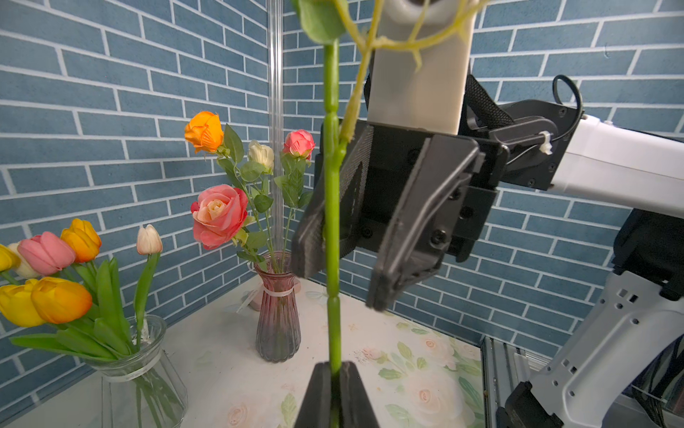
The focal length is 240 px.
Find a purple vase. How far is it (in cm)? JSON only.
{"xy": [279, 335], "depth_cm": 50.9}
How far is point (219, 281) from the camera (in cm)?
75.7
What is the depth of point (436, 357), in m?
0.595
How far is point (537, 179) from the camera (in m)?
0.210
